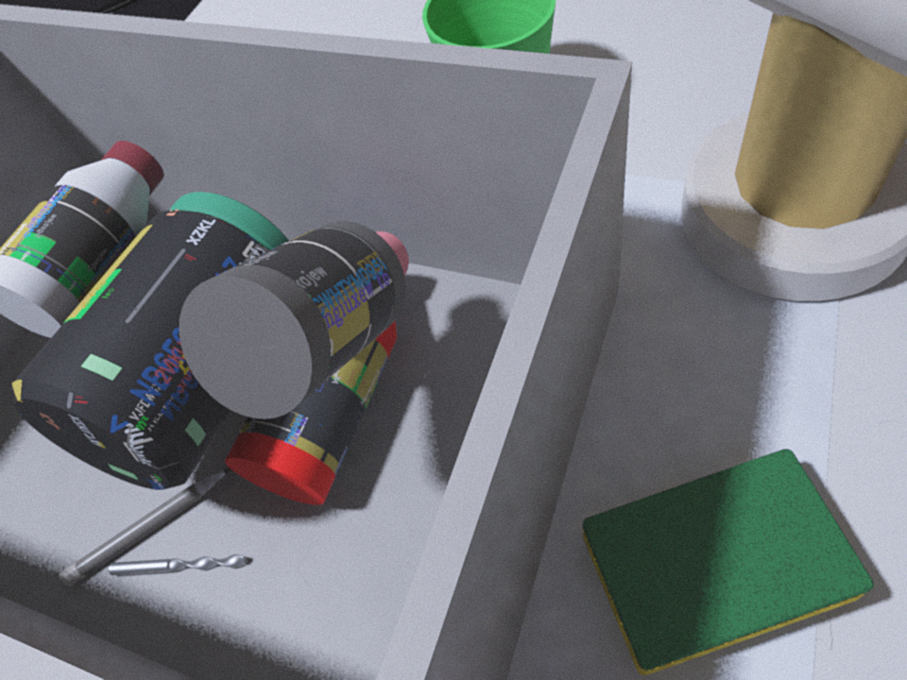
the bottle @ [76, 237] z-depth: 0.35 meters
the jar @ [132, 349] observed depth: 0.32 meters
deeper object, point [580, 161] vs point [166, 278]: Point [166, 278]
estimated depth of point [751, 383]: 0.41 meters
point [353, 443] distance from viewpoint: 0.42 meters
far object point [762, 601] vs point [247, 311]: Point [762, 601]
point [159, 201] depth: 0.53 meters
